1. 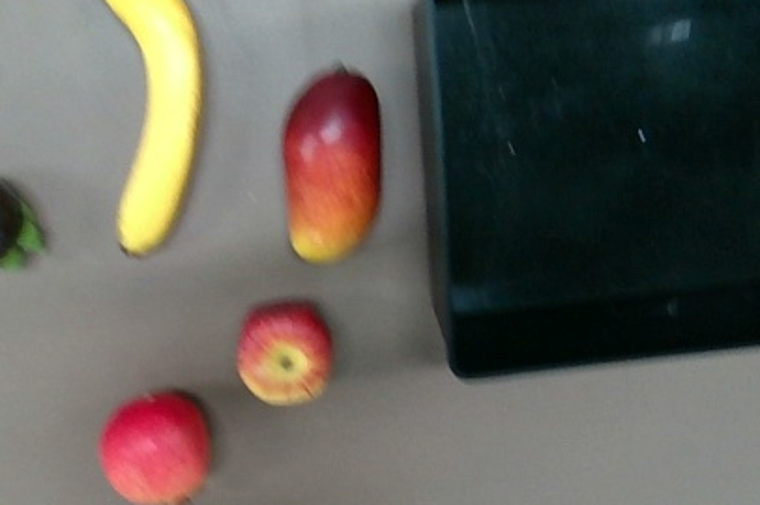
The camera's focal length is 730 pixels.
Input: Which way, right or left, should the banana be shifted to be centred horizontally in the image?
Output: Right.
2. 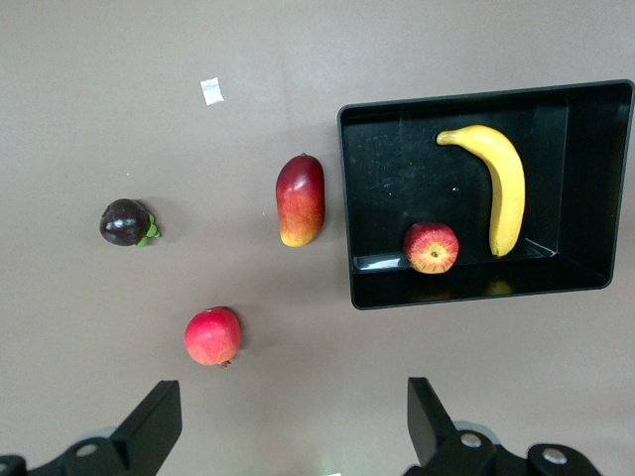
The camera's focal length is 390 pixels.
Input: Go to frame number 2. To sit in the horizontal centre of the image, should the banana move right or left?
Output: Left.
